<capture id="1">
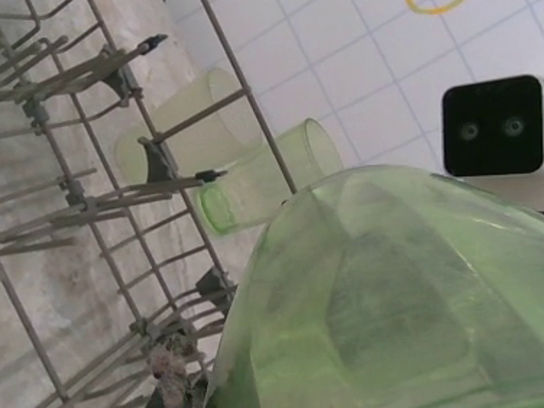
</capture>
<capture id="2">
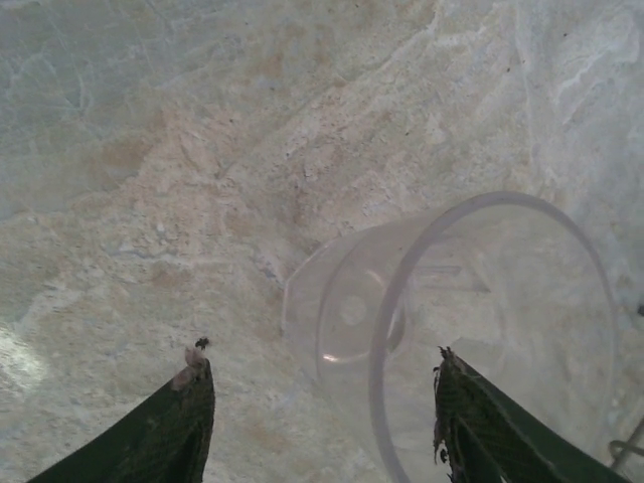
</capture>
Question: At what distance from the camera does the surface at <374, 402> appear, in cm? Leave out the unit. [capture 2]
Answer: 8.2

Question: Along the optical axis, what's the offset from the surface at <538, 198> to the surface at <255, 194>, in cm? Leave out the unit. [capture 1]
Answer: 31.0

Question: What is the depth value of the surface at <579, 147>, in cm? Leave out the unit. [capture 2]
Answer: 24.9

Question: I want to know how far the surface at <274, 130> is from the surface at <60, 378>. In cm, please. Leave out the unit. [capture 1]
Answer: 52.3

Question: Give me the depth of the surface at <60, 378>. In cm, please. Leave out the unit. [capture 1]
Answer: 35.3

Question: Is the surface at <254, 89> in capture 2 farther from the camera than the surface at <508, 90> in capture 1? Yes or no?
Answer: No.

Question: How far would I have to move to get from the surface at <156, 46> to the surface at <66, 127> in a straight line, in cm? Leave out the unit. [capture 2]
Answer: 4.5

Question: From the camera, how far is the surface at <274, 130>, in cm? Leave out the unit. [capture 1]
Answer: 80.9

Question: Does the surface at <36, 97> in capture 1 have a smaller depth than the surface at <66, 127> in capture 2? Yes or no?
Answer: No.

